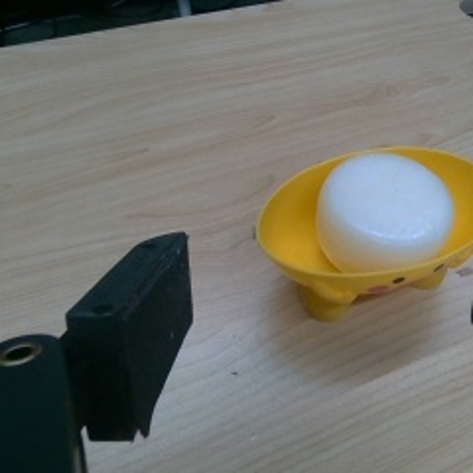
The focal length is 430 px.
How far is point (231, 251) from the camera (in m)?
0.258
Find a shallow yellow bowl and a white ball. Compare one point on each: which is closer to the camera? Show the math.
Shallow yellow bowl: at (286, 235), depth ≈ 21.8 cm
White ball: at (385, 205), depth ≈ 19.8 cm
Compare the depths: 19.8 < 21.8
Answer: white ball
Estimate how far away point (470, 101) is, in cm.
35.3
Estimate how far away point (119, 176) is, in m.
0.291
